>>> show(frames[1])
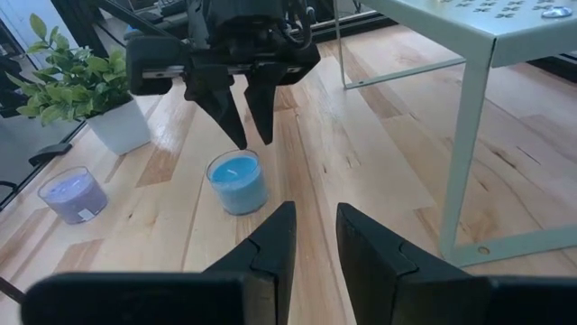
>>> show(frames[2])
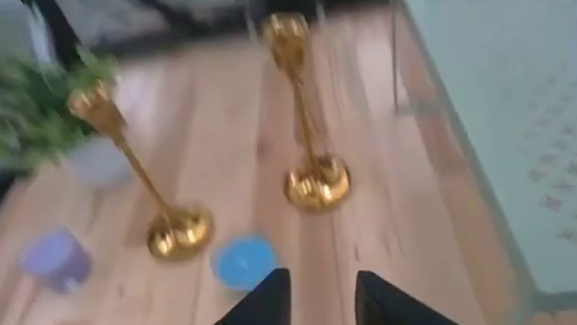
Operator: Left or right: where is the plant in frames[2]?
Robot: left
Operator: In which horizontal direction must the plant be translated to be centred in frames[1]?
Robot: right
